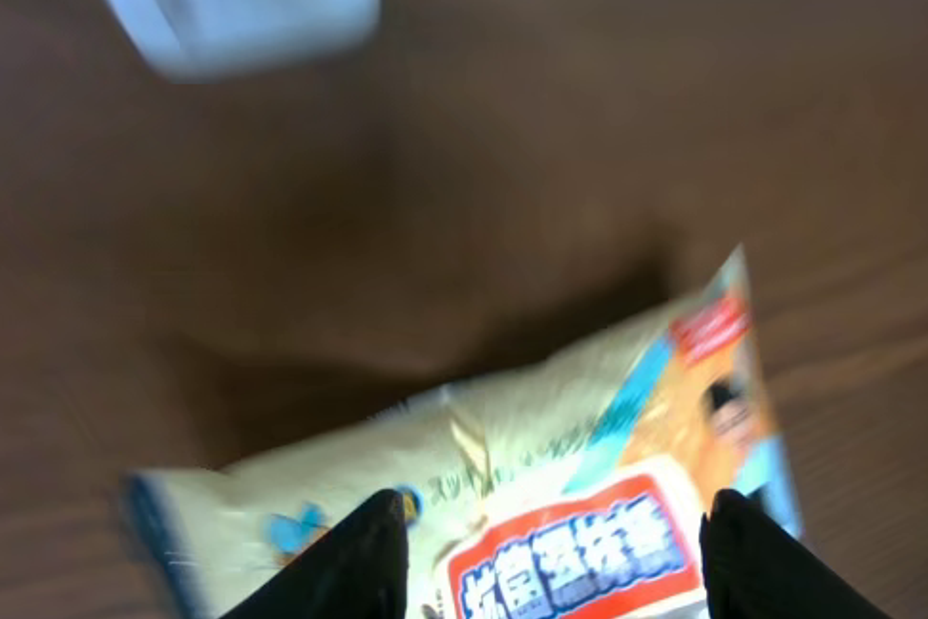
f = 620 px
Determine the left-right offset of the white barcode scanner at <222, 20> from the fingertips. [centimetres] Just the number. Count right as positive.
-11.7

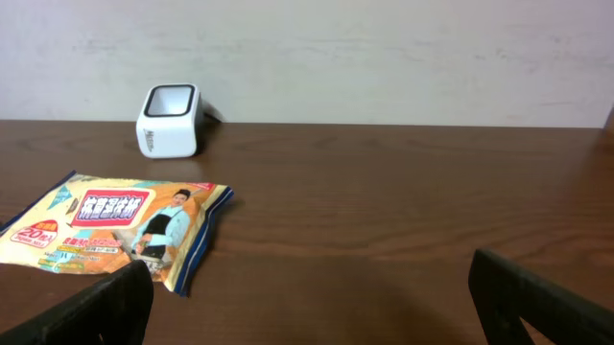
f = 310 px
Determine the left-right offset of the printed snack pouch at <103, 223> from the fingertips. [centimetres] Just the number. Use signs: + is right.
-20.1

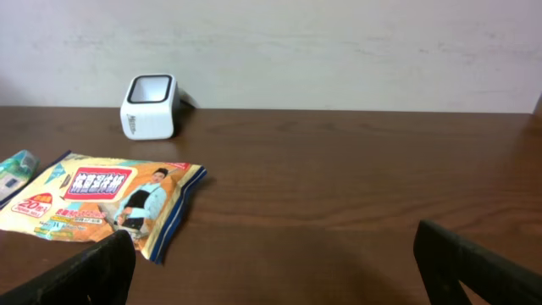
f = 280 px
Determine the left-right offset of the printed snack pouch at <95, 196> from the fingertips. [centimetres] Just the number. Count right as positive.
-19.7

